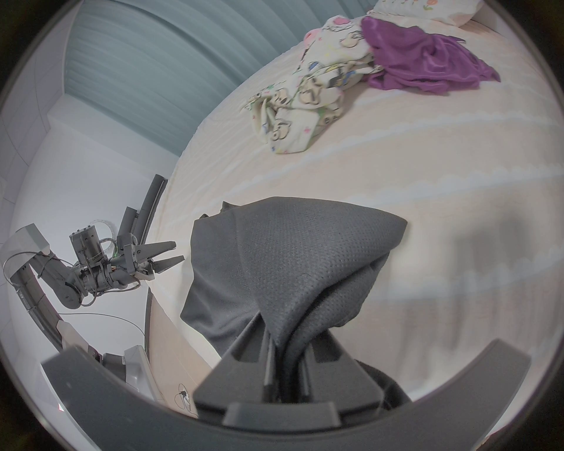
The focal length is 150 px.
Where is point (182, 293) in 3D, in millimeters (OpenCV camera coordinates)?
(-220, 149, 285)

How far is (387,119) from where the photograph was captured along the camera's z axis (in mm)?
130

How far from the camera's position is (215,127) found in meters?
0.625

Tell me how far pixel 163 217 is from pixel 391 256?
3.005ft

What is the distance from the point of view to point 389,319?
0.279ft

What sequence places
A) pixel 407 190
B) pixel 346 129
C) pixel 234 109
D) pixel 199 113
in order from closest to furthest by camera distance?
pixel 407 190
pixel 346 129
pixel 234 109
pixel 199 113

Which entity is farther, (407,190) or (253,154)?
(253,154)

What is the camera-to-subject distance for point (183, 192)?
54.2 cm

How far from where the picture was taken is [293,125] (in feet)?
0.587

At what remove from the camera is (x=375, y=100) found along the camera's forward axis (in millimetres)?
146

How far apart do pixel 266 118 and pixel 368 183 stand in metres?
0.207

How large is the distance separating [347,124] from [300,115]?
0.061 metres

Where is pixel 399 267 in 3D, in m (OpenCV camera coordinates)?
(0.087, 0.030, 0.094)

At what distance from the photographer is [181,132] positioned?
165.0cm

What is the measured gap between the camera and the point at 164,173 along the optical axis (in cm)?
200.9

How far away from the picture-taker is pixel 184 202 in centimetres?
47.7

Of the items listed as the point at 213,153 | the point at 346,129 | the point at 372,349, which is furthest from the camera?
the point at 213,153

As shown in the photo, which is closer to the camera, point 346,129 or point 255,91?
point 346,129

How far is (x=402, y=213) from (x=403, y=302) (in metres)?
0.068

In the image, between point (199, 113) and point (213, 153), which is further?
point (199, 113)

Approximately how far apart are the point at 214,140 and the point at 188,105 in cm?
150.4

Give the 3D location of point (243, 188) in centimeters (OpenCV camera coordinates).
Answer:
(-6.5, -6.4, 25.2)

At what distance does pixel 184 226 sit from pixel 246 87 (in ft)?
2.723
